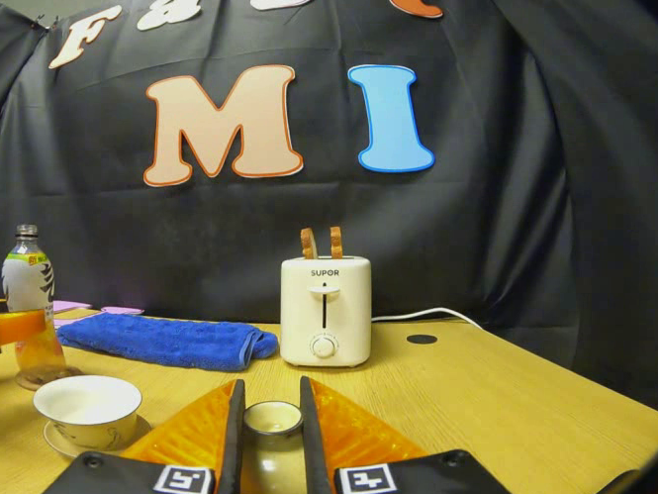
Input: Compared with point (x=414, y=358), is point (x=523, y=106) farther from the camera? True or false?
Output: True.
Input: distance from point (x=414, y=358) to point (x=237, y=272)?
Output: 46.5 centimetres.
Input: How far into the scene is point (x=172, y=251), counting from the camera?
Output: 72.6 centimetres.
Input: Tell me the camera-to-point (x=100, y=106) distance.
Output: 69.2 centimetres.
